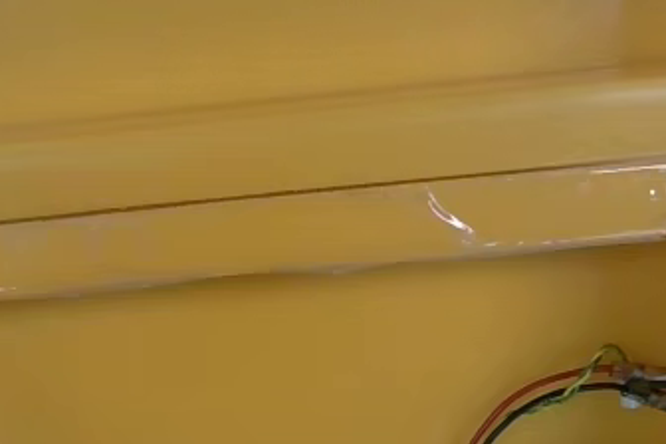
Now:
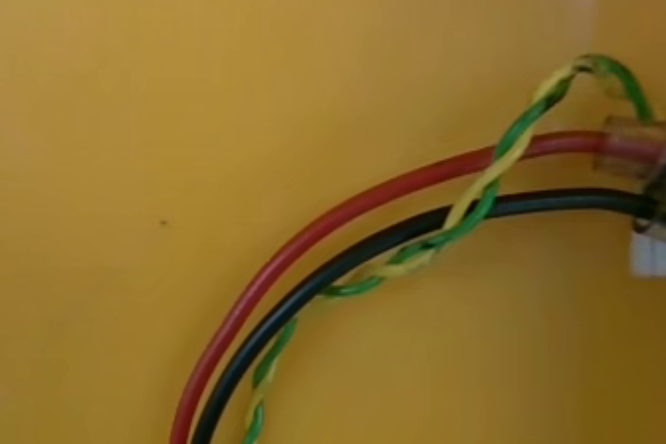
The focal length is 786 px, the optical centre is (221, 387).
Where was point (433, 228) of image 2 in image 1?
[559, 395]
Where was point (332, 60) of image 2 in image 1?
[524, 341]
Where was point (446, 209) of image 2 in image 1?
[564, 389]
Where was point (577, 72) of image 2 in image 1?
[603, 346]
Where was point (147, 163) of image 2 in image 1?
[460, 372]
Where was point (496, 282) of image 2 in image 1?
[575, 410]
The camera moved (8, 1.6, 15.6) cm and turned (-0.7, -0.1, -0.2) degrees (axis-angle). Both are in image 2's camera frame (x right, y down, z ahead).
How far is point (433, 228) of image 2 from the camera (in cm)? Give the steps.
In image 1: (559, 395)
Lens distortion: small
With the camera's turn undone = (559, 395) rotated by (0.7, 0.1, 0.2) degrees = (561, 387)
Parallax in y = 387 − 228 = 159 px
Pixels from centre = 387 − 387 = 0 px
Depth = (focal length × move down − pixels from centre × move ahead) / parallax = (786 × 1.6 − 0 × 15.6) / 159 = (1257.6 − 0) / 159 = 1257.6 / 159 = 7.9 cm
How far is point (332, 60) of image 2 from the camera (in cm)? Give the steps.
In image 1: (524, 341)
Lens distortion: small
With the camera's turn undone = (524, 341) rotated by (0.7, 0.1, 0.2) degrees = (526, 332)
Parallax in y = 332 − 60 = 272 px
Pixels from centre = 332 − 387 = -55 px
Depth = (focal length × move down − pixels from centre × move ahead) / parallax = (786 × 1.6 − (-55) × 15.6) / 272 = (1257.6 − (-858)) / 272 = 2115.6 / 272 = 7.8 cm
